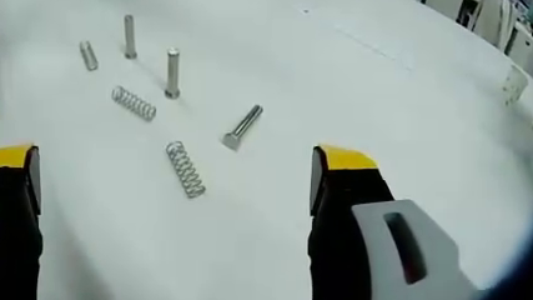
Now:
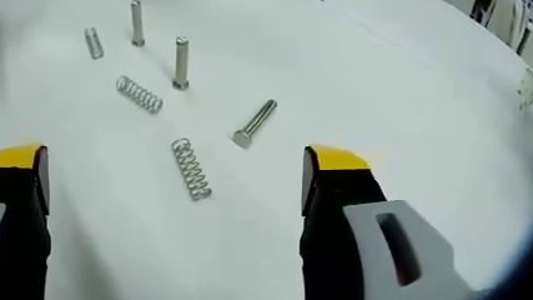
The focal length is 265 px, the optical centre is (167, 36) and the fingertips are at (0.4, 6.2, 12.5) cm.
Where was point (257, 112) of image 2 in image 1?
[245, 116]
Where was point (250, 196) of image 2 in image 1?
[240, 194]
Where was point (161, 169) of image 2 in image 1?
[155, 172]
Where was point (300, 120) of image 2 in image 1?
[286, 123]
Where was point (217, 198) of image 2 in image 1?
[210, 196]
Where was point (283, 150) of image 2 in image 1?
[271, 153]
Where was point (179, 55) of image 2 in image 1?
[170, 66]
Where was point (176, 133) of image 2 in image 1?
[170, 137]
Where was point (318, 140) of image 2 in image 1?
[323, 141]
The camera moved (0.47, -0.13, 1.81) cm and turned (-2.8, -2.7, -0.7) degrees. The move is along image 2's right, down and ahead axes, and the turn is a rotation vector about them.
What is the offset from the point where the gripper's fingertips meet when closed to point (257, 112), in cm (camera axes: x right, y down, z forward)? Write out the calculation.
Same point in image 1: (245, 116)
Lens distortion: small
Without the rotation = (245, 116) rotated by (2.8, 2.7, 0.7) degrees = (257, 104)
Disparity in y = 104 − 112 = -8 px, too small to triangulate
Depth ≈ 24.0 cm
Right of the camera ≈ 8.8 cm
Down from the camera ≈ 7.5 cm
From the fingertips = (right, down, depth) − fingertips = (8.8, 7.5, 24.0) − (0.4, 6.2, 12.5) = (8.4, 1.3, 11.5) cm
Between the fingers? no
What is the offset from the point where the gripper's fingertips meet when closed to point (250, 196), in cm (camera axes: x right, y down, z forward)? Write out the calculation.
Same point in image 1: (240, 194)
Lens distortion: too large to triangulate
Depth ≈ 16.6 cm
Right of the camera ≈ 6.3 cm
Down from the camera ≈ 12.1 cm
From the fingertips = (right, down, depth) − fingertips = (6.3, 12.1, 16.6) − (0.4, 6.2, 12.5) = (5.9, 5.9, 4.1) cm
Between the fingers? no
